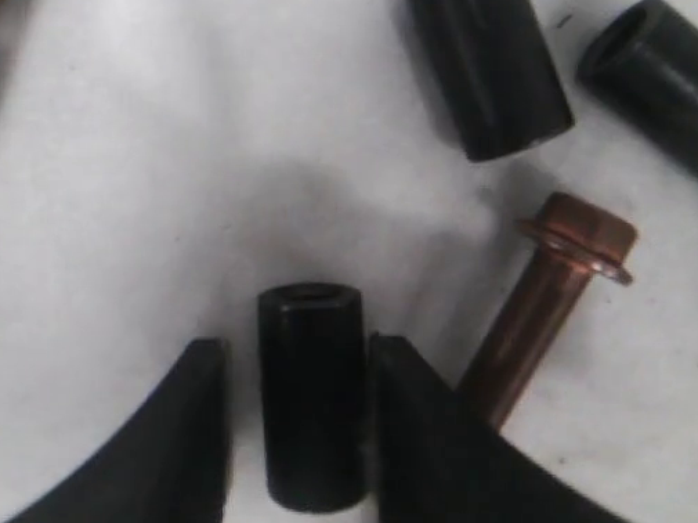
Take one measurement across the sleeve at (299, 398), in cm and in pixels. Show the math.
True span ≈ 1.7 cm
Opposite edges: (262, 400), (365, 395)
Span in the image = √((365 − 262)² + (400 − 395)²) = 103 px
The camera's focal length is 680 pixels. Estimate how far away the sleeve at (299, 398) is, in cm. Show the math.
Depth = focal length × true span / span in the image = 680 × 1.7 / 103 = 11.2 cm
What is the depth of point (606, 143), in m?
0.13
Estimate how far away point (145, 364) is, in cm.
12.6
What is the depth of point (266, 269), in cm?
12.6
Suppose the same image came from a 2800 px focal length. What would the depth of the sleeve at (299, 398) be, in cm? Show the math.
Depth = focal length × true span / span in the image = 2800 × 1.7 / 103 = 46.2 cm
